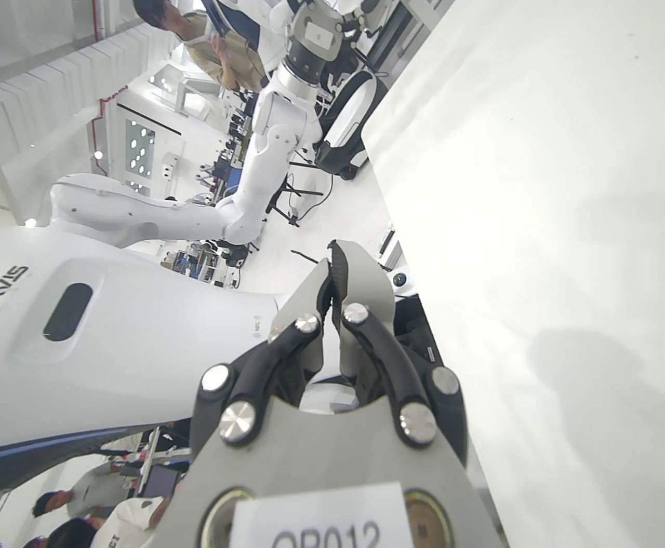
### Camera-to-pixel [162, 384] range in m? Format: JSON
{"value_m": 0.30}

### Compute the depth of pixel [184, 170] in camera coordinates. Report lengths in m. Format: JSON
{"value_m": 4.93}

### distance from camera to pixel [123, 125] in m? Format: JSON
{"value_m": 4.31}

### depth from camera for pixel [375, 71]
Report lengths in m. Format: JSON
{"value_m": 2.12}

### depth from camera for pixel [126, 25]
Report lengths in m. Format: JSON
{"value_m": 3.80}

### Compare pixel [158, 73] with pixel [103, 328]: which one is closer to the camera? Format: JSON
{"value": "pixel [103, 328]"}

### Estimate, in the real 3D scene, the distance from pixel [375, 71] to pixel [162, 384]. Report lengths in m. Format: JSON
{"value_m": 2.69}

